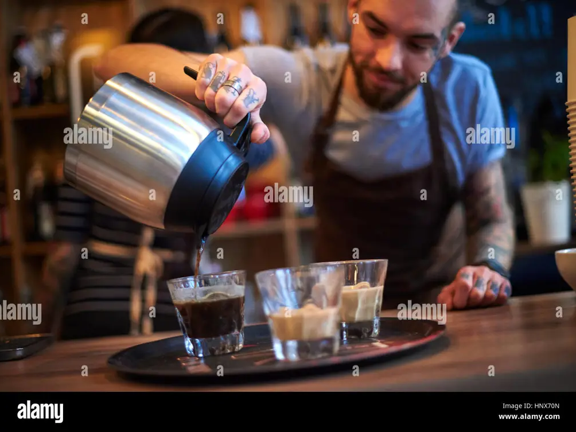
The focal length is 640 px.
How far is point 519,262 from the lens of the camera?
2156 mm

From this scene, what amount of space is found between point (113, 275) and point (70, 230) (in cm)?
20

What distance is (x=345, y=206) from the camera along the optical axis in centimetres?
172

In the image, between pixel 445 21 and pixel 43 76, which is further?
pixel 43 76

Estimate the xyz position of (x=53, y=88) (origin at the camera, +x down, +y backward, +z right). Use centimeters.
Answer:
(-57, -283, -104)

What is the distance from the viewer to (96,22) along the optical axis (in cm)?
290

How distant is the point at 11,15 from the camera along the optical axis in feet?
9.35

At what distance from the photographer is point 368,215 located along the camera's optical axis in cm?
170

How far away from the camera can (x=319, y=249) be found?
1838 mm

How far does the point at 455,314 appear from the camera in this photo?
1.07 meters

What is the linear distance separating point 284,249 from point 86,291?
1.05m

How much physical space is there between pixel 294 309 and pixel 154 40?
1.40 m

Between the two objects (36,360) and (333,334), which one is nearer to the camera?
(333,334)

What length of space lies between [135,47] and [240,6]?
1726 millimetres

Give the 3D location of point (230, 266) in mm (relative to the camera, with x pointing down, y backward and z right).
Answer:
(233, -2955, -264)

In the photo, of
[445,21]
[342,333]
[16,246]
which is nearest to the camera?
[342,333]

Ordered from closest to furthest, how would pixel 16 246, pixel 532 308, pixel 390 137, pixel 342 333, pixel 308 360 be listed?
pixel 308 360 < pixel 342 333 < pixel 532 308 < pixel 390 137 < pixel 16 246

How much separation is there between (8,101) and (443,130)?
6.69ft

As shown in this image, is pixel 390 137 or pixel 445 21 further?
pixel 390 137

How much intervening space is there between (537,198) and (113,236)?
1548mm

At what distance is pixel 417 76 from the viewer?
141 cm

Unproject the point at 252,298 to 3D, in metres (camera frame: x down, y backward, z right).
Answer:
(0.34, -2.64, -0.15)

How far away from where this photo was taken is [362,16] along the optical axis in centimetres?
134
